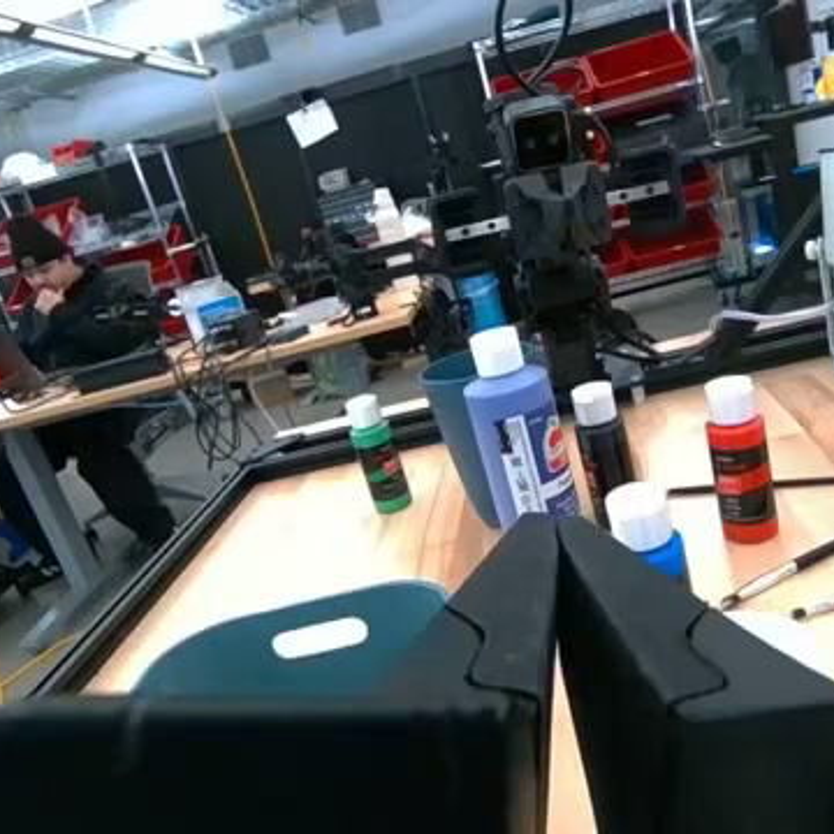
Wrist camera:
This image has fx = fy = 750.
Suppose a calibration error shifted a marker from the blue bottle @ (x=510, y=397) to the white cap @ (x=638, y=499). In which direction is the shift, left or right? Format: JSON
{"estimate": "right"}

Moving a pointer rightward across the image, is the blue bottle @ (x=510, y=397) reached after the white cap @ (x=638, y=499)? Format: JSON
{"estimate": "no"}

